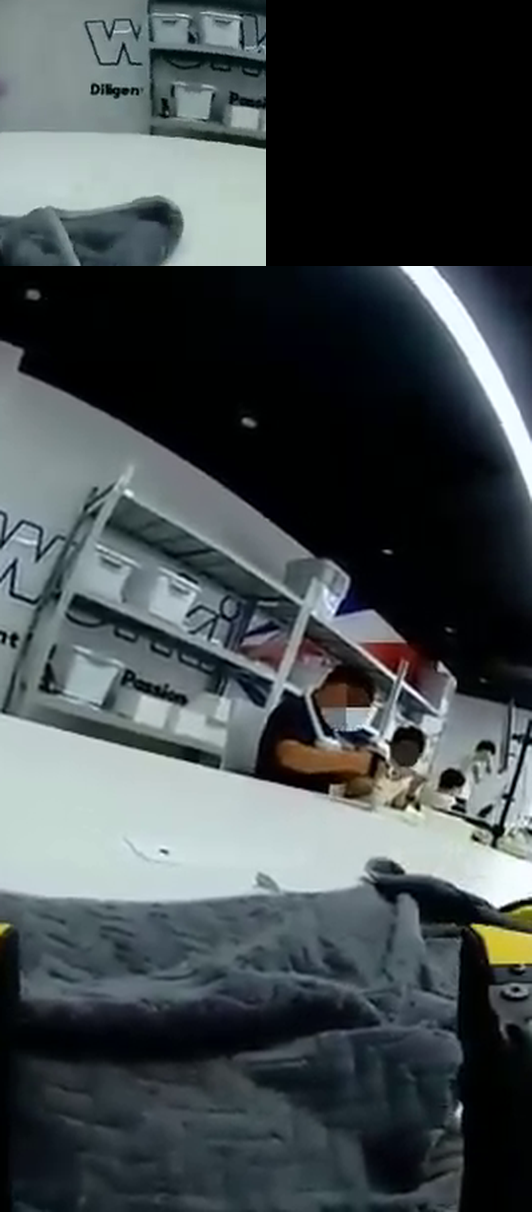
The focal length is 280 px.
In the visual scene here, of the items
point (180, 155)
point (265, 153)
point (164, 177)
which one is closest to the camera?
point (164, 177)

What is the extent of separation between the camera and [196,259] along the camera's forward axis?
0.23m

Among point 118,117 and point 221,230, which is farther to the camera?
point 118,117

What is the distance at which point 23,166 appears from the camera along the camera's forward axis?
54.0 centimetres

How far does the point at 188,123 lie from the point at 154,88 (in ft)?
2.22

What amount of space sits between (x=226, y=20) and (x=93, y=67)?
1.35 meters

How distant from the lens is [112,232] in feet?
0.79

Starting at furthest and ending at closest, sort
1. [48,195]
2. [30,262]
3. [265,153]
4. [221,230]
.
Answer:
[265,153] > [48,195] > [221,230] > [30,262]

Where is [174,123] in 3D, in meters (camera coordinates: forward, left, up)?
(2.051, -0.301, 0.075)

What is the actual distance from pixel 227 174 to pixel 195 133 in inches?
80.18

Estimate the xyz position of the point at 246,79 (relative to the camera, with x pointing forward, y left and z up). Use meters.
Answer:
(2.521, -1.083, 0.553)

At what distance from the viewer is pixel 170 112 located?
2272mm

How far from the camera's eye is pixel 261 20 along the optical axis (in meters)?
2.42

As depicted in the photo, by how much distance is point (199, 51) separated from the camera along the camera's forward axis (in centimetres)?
193.1

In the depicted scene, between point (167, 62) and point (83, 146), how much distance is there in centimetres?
199.5

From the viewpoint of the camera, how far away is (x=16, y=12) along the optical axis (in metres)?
2.52

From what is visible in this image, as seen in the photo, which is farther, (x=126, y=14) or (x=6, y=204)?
(x=126, y=14)

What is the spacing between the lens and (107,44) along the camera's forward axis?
2628mm

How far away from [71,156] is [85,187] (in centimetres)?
21.6

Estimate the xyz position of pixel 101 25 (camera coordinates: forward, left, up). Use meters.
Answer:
(2.599, 0.256, 1.048)

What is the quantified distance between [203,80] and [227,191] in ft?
7.47

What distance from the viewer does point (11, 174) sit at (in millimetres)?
479

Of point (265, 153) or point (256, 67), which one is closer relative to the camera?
point (265, 153)
